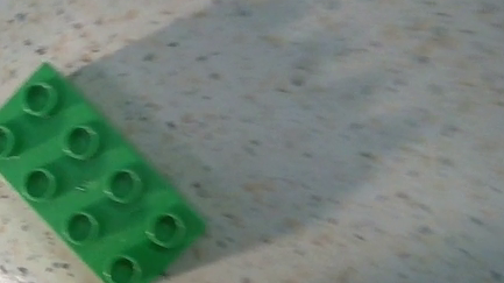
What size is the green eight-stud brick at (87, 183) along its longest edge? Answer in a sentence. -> It's 2.5 in long.
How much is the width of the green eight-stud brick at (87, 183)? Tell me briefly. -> Looks like 1.2 in.
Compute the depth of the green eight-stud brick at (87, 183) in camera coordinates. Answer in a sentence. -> It's about 4.8 in away.
